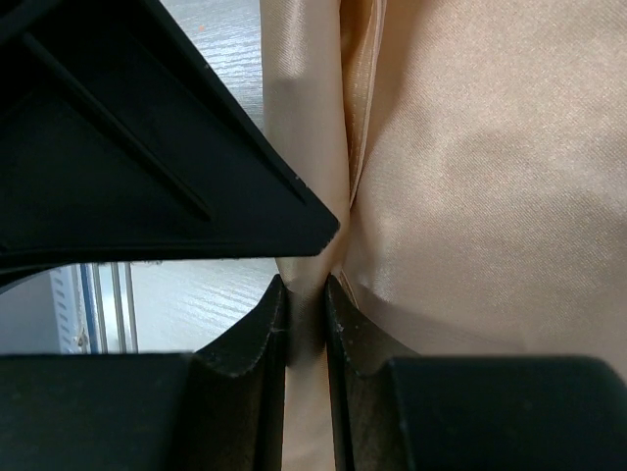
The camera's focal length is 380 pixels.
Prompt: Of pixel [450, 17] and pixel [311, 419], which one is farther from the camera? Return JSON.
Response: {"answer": "pixel [311, 419]"}

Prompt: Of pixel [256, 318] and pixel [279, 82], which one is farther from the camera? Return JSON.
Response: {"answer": "pixel [279, 82]"}

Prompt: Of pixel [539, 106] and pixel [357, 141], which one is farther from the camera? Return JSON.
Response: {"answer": "pixel [357, 141]"}

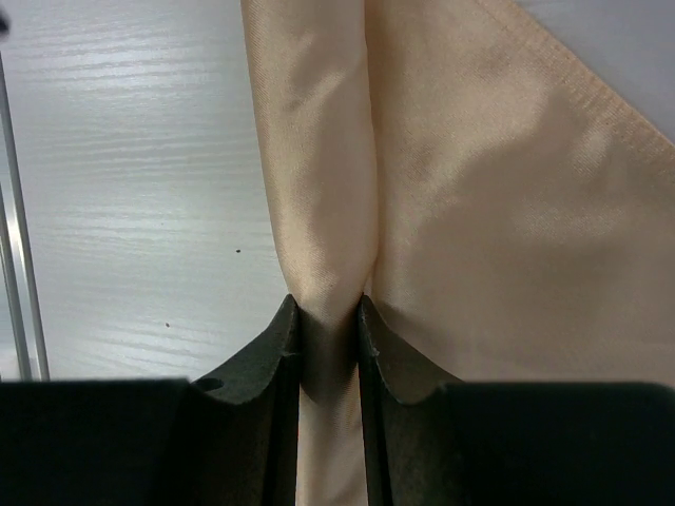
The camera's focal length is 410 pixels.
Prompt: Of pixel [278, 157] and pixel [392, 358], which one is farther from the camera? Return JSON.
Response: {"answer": "pixel [278, 157]"}

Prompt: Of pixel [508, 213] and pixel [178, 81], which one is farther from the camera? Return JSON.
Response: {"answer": "pixel [178, 81]"}

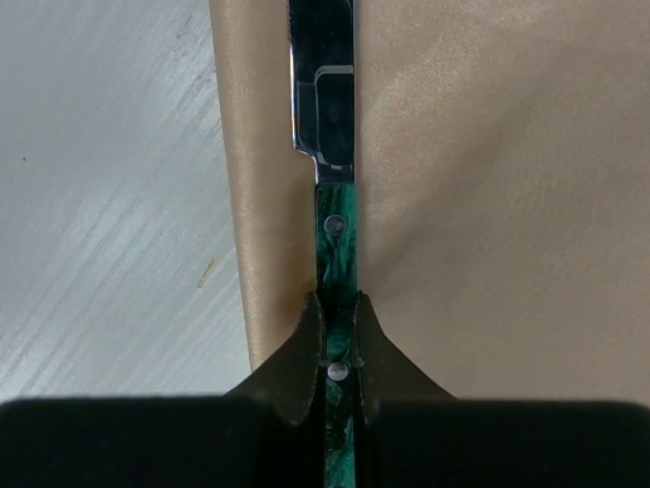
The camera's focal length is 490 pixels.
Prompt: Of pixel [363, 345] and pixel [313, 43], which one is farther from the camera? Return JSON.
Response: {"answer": "pixel [313, 43]"}

